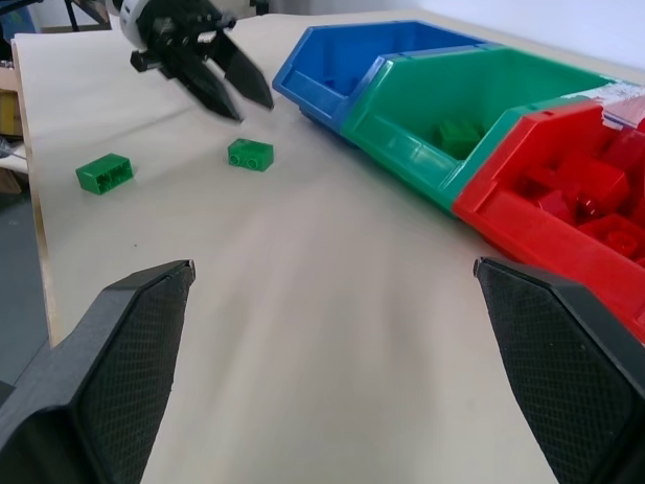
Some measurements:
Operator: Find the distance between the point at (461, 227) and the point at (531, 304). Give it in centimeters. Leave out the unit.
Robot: 20.2
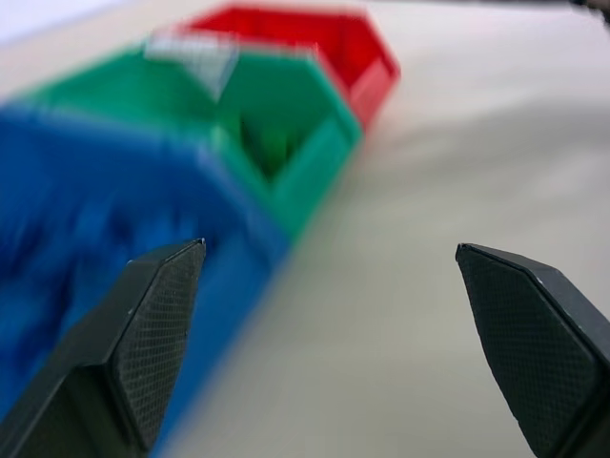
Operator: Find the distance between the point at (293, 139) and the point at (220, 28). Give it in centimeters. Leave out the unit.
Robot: 15.2
